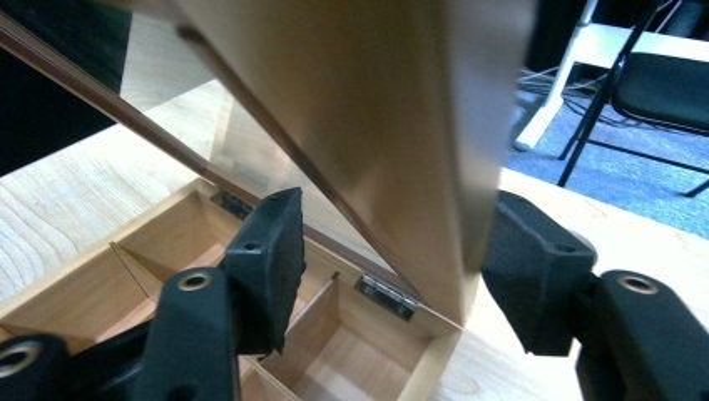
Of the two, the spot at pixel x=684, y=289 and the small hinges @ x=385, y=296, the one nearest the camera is the small hinges @ x=385, y=296.
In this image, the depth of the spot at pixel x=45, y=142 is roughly 87 centimeters.
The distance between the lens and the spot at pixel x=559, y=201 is 38 centimeters.
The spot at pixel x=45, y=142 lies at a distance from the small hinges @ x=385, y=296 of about 103 centimeters.
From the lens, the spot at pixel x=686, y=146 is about 148 centimeters away.
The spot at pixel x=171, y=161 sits 43 centimeters from the camera.
